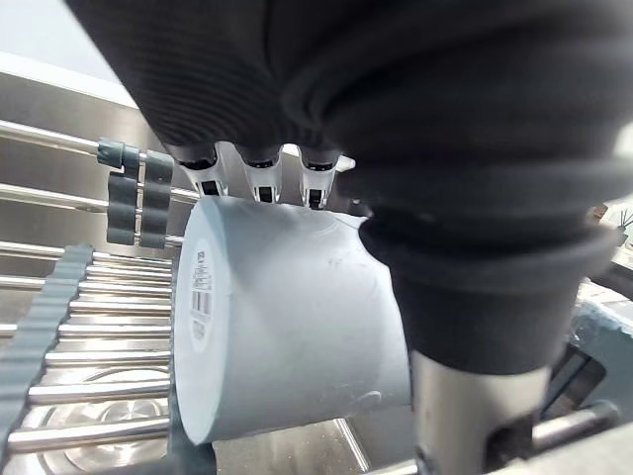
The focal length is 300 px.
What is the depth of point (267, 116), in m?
0.078
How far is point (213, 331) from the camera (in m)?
0.098
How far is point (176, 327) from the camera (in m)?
0.138
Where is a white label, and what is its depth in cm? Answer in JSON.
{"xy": [201, 289], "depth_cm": 11.4}
